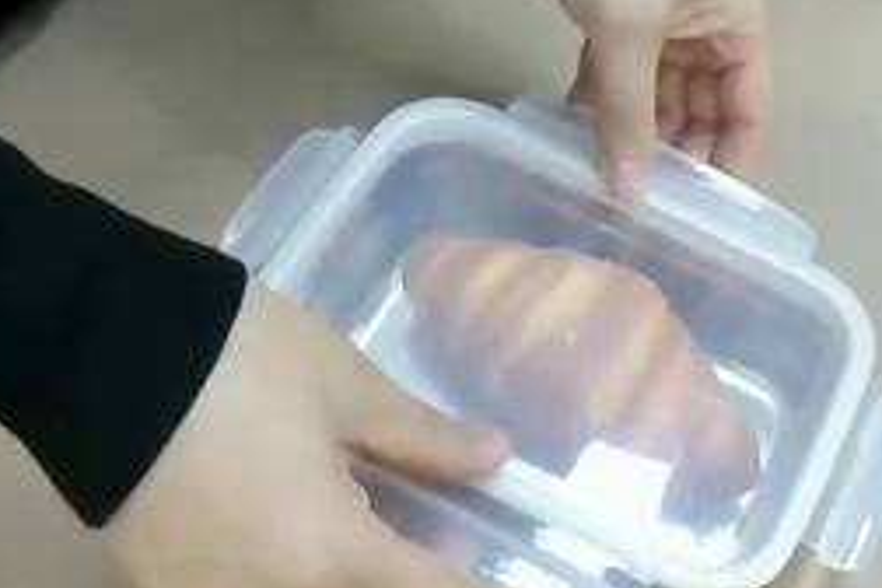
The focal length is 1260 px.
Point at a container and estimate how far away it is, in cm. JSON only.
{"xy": [666, 358], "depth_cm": 43.0}
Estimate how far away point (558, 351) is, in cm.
42.3
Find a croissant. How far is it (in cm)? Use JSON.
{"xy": [565, 348], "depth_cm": 42.2}
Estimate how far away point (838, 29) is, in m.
0.595
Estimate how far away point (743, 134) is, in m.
0.467
